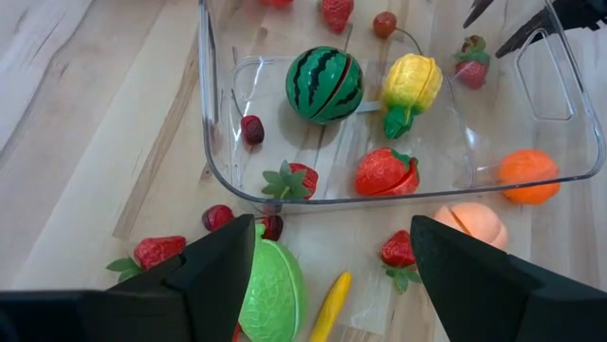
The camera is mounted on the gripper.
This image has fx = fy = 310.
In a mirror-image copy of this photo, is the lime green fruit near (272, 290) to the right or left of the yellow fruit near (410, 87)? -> right
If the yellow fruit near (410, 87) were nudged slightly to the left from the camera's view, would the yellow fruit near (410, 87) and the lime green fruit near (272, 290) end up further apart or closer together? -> closer together
